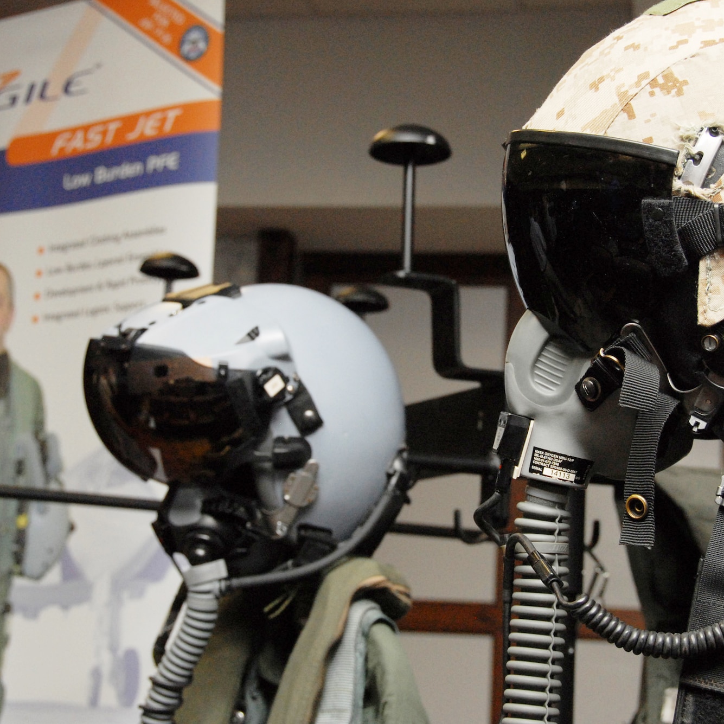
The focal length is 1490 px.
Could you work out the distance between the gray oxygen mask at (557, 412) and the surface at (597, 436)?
About 1.1 inches.

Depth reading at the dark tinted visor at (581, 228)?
About 33.3 inches.

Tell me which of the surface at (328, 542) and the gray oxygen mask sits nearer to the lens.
The gray oxygen mask.

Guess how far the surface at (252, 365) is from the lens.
About 45.3 inches.

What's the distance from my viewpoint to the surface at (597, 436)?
About 35.9 inches.

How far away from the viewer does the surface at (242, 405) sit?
About 44.9 inches.

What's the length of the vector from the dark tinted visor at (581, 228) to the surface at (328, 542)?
About 17.2 inches.

